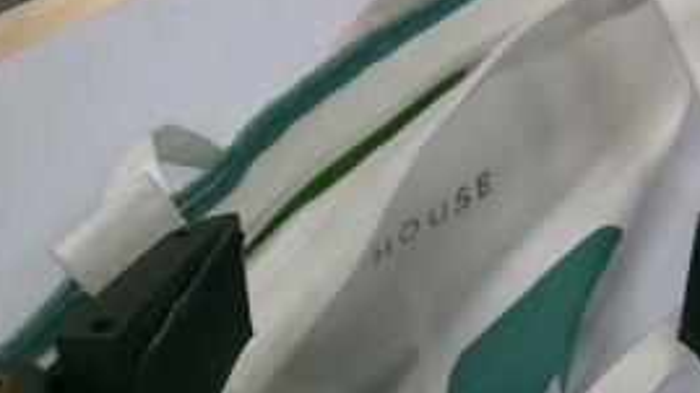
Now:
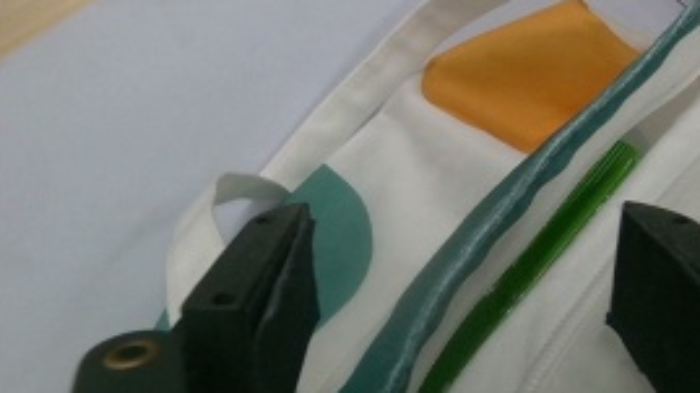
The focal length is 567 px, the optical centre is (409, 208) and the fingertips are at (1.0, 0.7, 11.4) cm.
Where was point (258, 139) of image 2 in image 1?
[227, 122]
